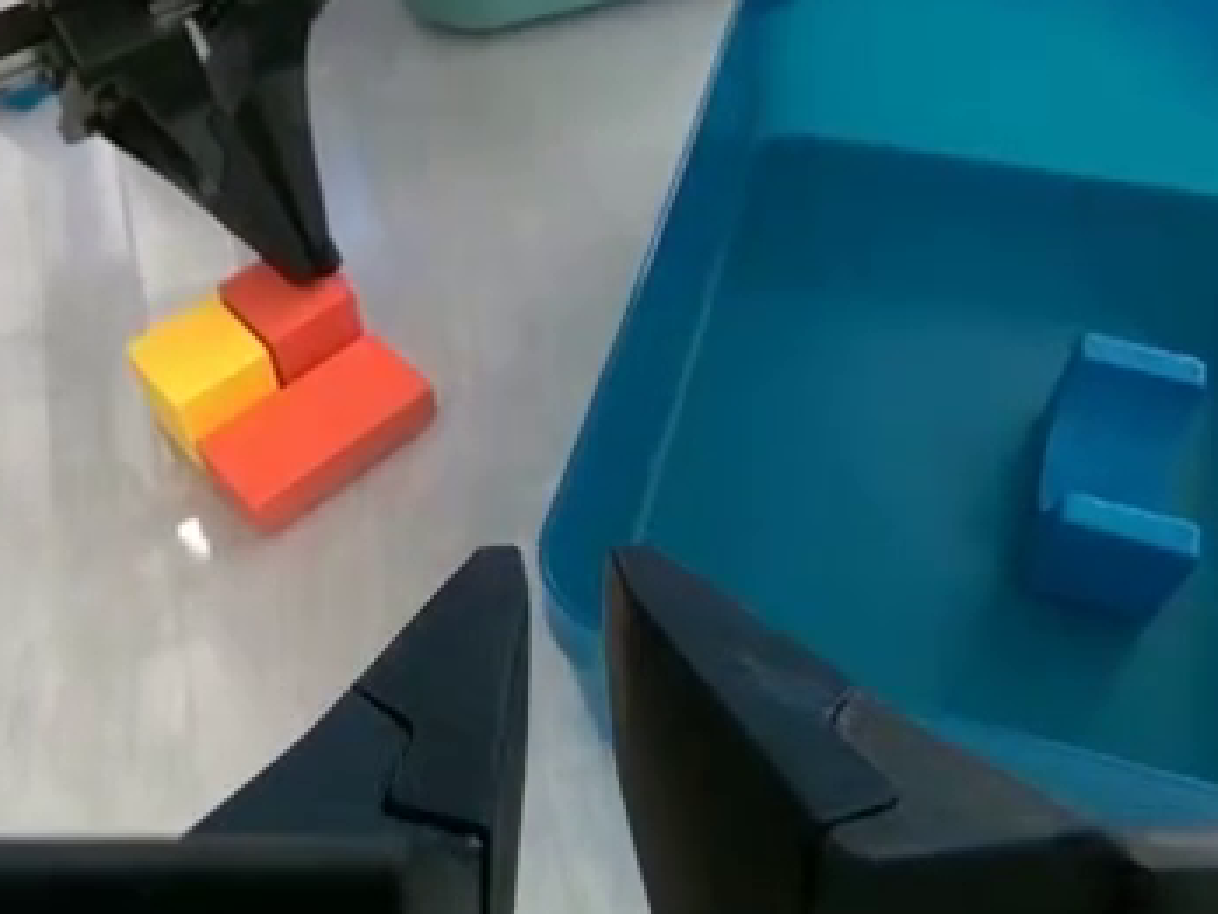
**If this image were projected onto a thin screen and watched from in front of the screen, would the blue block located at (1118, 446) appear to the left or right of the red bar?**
right

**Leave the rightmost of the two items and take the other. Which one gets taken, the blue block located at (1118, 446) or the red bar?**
the red bar

